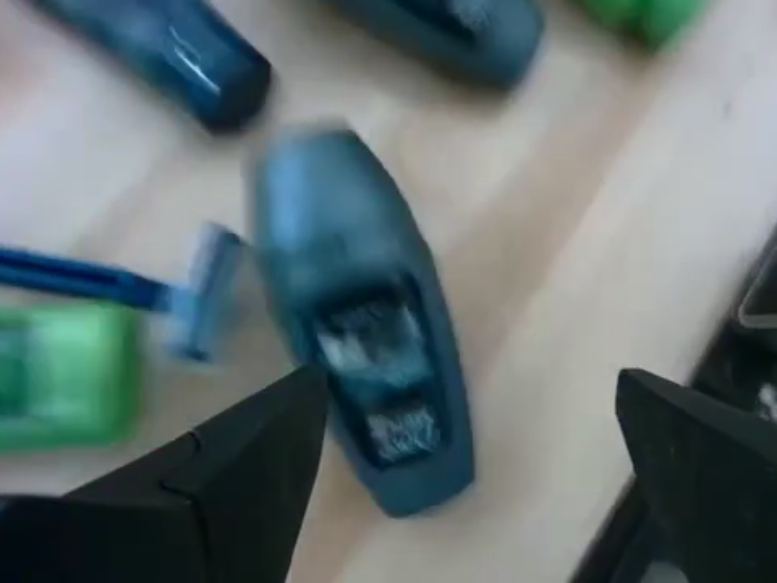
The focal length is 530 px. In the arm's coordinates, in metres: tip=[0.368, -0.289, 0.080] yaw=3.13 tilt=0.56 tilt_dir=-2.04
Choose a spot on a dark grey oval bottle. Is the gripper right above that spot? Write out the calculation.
Dark grey oval bottle: pixel (365, 348)
Spot straight below the gripper: (437, 387)
Error right in the image ≈ -0.019 m
Error up in the image ≈ 0.010 m
Image right, in the arm's axes = (cos(yaw), sin(yaw)) = (cos(3.13), sin(3.13)) = (-1.000, 0.012)
Image up, in the arm's axes = (-sin(yaw), cos(yaw)) = (-0.012, -1.000)
Move = error right × image right + error up × image up = -0.019 × (-1.000, 0.012) + 0.010 × (-0.012, -1.000) = (0.019, -0.010) m
Goal = tip + move = (0.368, -0.289) + (0.019, -0.010) = (0.387, -0.299) m
Distance to move = √(0.019² + (-0.010)²) = 0.021 m
Lined up (within 0.02 m)? 0.021 ≥ 0.02, so no
